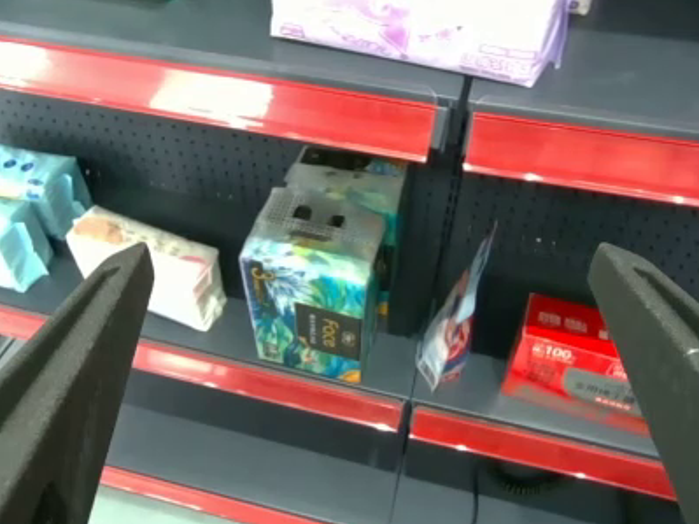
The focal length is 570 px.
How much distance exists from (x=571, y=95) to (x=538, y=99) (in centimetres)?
2.5

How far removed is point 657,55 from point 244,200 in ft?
1.91

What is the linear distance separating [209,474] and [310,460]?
0.605 feet

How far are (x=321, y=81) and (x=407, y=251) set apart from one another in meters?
0.42

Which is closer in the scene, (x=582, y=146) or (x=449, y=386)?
(x=582, y=146)

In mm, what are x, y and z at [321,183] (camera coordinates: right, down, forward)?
(-33, -86, 637)

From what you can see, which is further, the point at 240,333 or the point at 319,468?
the point at 319,468

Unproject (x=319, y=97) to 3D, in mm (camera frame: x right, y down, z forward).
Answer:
(-22, -114, 404)

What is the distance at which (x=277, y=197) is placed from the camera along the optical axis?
2.036 feet

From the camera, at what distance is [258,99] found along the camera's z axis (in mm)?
412

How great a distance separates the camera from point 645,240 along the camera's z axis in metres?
0.76

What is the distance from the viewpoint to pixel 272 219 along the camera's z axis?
0.59 m

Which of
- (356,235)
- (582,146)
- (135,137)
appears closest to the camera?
(582,146)

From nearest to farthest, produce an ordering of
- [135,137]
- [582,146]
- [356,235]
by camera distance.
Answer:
[582,146] < [356,235] < [135,137]

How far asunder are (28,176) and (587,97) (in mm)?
726

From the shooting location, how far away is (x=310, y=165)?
66.0 cm

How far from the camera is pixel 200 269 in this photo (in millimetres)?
670

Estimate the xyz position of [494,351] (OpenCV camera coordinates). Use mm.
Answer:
(183, 115, 732)

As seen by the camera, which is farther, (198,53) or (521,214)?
(521,214)

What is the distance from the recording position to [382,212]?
613mm

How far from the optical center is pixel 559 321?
2.011 ft

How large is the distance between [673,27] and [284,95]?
12.63 inches

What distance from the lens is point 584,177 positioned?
1.258ft
